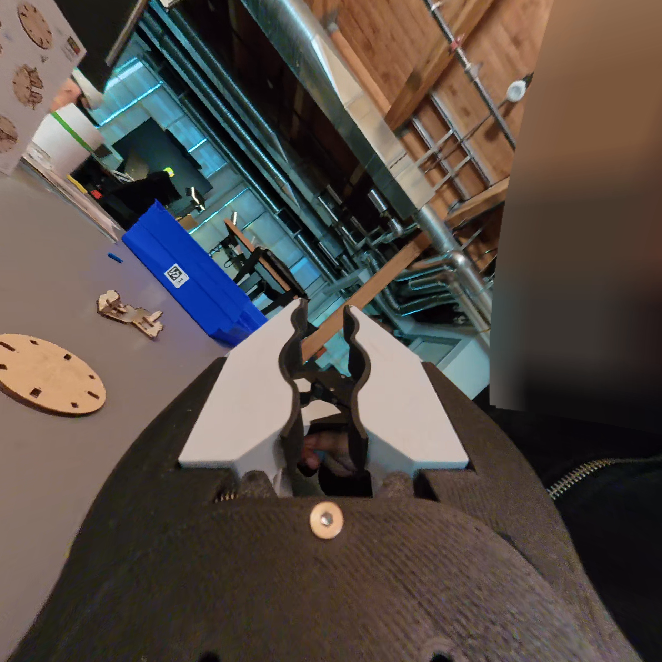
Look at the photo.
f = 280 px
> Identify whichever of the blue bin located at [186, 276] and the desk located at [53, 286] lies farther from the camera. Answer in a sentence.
I think the blue bin.
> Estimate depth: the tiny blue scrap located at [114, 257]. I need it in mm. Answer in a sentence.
The depth is 389 millimeters.
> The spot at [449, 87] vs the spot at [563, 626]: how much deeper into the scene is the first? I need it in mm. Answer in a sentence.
The spot at [449, 87] is farther by 2524 millimeters.
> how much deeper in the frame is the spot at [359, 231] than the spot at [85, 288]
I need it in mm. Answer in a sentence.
It's 4591 millimeters farther away.
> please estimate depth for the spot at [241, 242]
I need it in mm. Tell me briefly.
Depth: 1740 millimeters.
